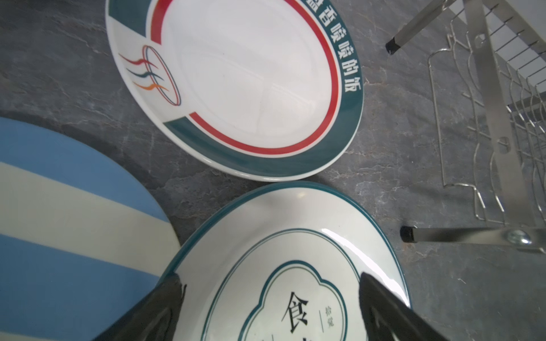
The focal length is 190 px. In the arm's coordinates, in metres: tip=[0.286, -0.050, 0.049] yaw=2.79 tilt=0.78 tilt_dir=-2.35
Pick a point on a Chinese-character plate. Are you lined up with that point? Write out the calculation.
Chinese-character plate: pixel (241, 75)
Going straight down, the gripper lands at: (248, 266)
Offset right in the image ≈ -0.009 m
Offset up in the image ≈ 0.137 m
Image right, in the arm's axes = (cos(yaw), sin(yaw)) = (cos(2.79), sin(2.79)) = (-0.939, 0.344)
Image up, in the arm's axes = (-sin(yaw), cos(yaw)) = (-0.344, -0.939)
Move = offset right × image right + offset up × image up = -0.009 × (-0.939, 0.344) + 0.137 × (-0.344, -0.939) = (-0.039, -0.132) m
New position = tip + move = (0.286, -0.050) + (-0.039, -0.132) = (0.247, -0.182) m
Length of the move = √((-0.039)² + (-0.132)²) = 0.138 m
Lined up (within 0.02 m)? 0.138 ≥ 0.02, so no
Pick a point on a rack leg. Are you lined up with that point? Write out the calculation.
Rack leg: pixel (425, 13)
Going straight down, the gripper lands at: (248, 266)
Offset right in the image ≈ 0.190 m
Offset up in the image ≈ 0.242 m
Image right, in the arm's axes = (cos(yaw), sin(yaw)) = (cos(2.79), sin(2.79)) = (-0.939, 0.344)
Image up, in the arm's axes = (-sin(yaw), cos(yaw)) = (-0.344, -0.939)
Move = offset right × image right + offset up × image up = 0.190 × (-0.939, 0.344) + 0.242 × (-0.344, -0.939) = (-0.262, -0.162) m
New position = tip + move = (0.286, -0.050) + (-0.262, -0.162) = (0.024, -0.212) m
Length of the move = √((-0.262)² + (-0.162)²) = 0.308 m
Lined up (within 0.02 m)? 0.308 ≥ 0.02, so no
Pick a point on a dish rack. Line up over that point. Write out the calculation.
Dish rack: pixel (497, 137)
Going straight down, the gripper lands at: (248, 266)
Offset right in the image ≈ 0.186 m
Offset up in the image ≈ 0.088 m
Image right, in the arm's axes = (cos(yaw), sin(yaw)) = (cos(2.79), sin(2.79)) = (-0.939, 0.344)
Image up, in the arm's axes = (-sin(yaw), cos(yaw)) = (-0.344, -0.939)
Move = offset right × image right + offset up × image up = 0.186 × (-0.939, 0.344) + 0.088 × (-0.344, -0.939) = (-0.205, -0.019) m
New position = tip + move = (0.286, -0.050) + (-0.205, -0.019) = (0.081, -0.069) m
Length of the move = √((-0.205)² + (-0.019)²) = 0.206 m
Lined up to begin with (within 0.02 m)? 0.206 ≥ 0.02, so no
